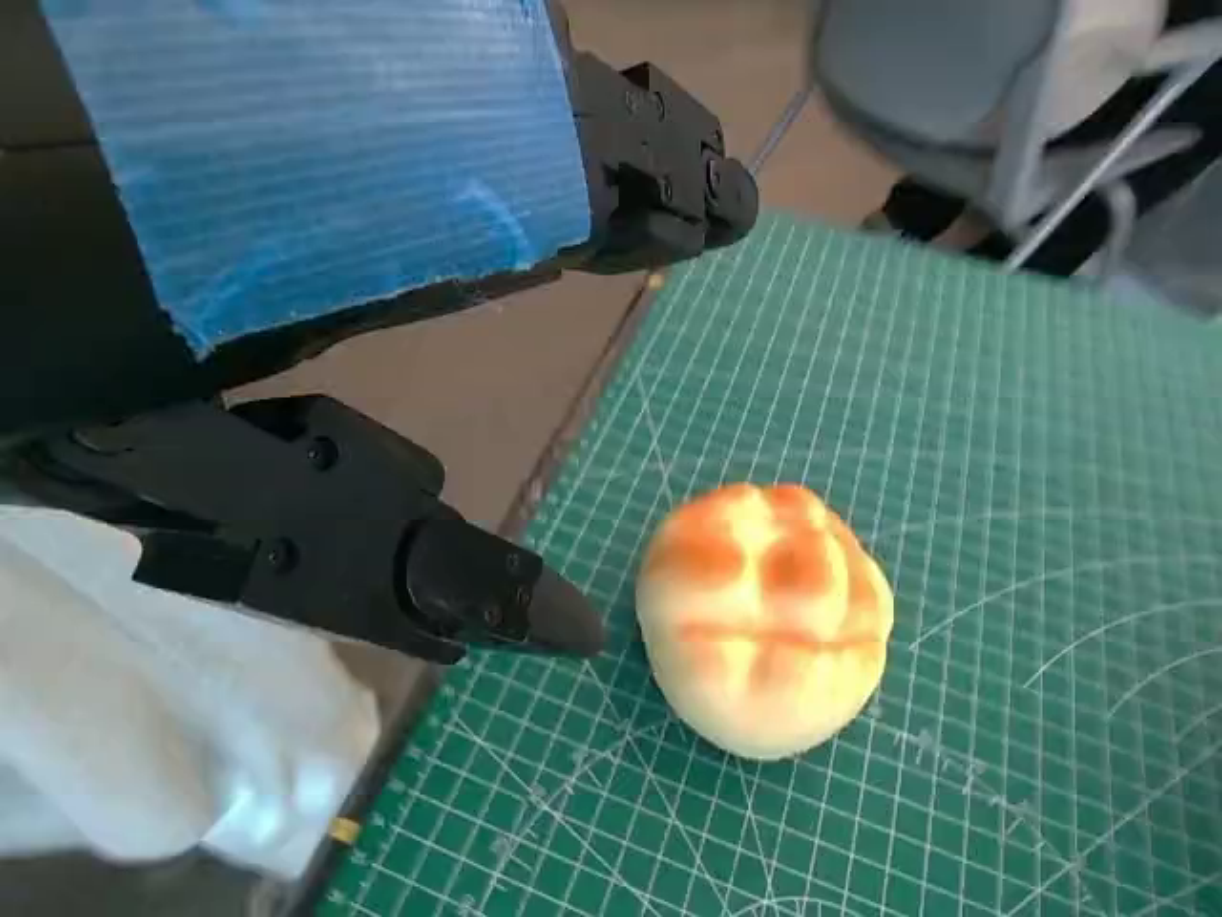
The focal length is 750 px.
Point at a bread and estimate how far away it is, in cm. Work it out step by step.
Position in the image: (766, 606)
Edge pixels: (676, 509), (843, 725)
Span in the image = √((843 − 676)² + (725 − 509)²) = 273 px
Physical span ≈ 6.7 cm
Depth = focal length × physical span / span in the image = 750 × 6.7 / 273 = 18.4 cm
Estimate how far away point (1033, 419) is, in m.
0.31
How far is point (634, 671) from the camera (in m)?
0.23
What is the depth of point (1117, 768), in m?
0.22
